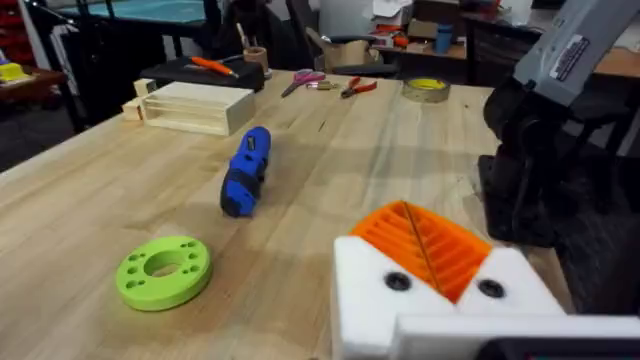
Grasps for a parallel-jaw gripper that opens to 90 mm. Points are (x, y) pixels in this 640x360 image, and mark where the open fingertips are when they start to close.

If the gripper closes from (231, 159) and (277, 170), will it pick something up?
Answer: Yes

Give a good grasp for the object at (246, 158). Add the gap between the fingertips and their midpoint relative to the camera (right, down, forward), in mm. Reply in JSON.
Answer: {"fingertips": [[220, 177], [278, 169]], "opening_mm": 83, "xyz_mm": [-96, -14, 525]}

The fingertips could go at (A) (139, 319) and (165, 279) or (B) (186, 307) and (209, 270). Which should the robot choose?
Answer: A

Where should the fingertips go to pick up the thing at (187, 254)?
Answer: [[153, 333], [169, 269]]

